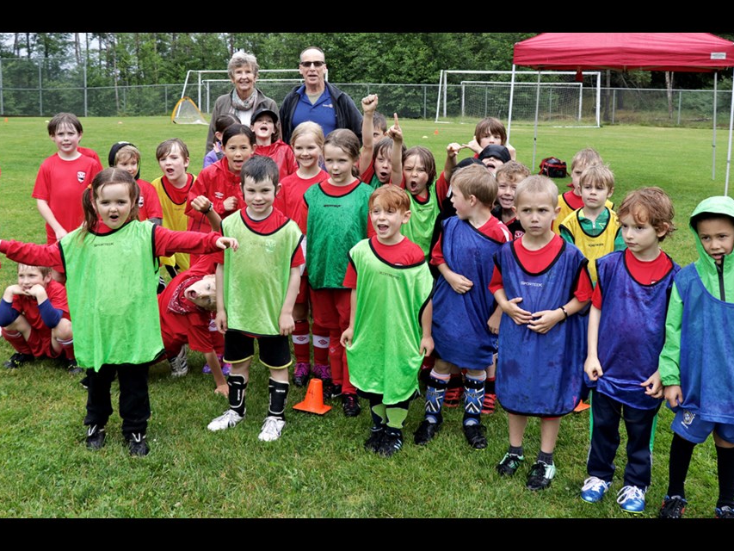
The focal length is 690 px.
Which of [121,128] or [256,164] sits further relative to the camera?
[121,128]

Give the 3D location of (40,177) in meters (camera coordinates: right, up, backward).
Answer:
(-2.72, 0.81, -5.70)

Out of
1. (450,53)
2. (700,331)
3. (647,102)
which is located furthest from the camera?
(450,53)

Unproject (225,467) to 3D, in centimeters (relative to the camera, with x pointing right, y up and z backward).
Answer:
(-84, -113, -406)

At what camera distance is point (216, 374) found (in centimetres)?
516

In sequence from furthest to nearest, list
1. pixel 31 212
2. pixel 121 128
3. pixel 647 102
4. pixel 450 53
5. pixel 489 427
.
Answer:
1. pixel 450 53
2. pixel 647 102
3. pixel 121 128
4. pixel 31 212
5. pixel 489 427

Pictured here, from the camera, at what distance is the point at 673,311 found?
343cm

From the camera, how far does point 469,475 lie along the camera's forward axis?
405 centimetres

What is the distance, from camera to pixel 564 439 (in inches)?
179

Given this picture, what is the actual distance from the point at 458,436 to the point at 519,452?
0.51 m

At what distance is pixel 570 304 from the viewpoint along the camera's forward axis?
3.75 m

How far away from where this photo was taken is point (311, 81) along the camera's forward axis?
572cm

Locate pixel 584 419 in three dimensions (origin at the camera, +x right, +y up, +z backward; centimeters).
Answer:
(153, -101, -489)

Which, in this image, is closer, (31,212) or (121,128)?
(31,212)

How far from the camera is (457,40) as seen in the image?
4715cm

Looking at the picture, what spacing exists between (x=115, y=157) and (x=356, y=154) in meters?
2.18

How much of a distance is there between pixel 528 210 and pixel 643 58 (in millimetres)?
11317

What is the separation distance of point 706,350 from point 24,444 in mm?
3908

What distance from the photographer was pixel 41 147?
20.6 m

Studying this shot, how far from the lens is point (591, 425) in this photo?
3.78 metres

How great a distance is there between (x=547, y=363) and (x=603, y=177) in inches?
61.4

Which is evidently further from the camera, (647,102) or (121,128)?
(647,102)

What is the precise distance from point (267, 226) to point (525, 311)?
5.45 ft
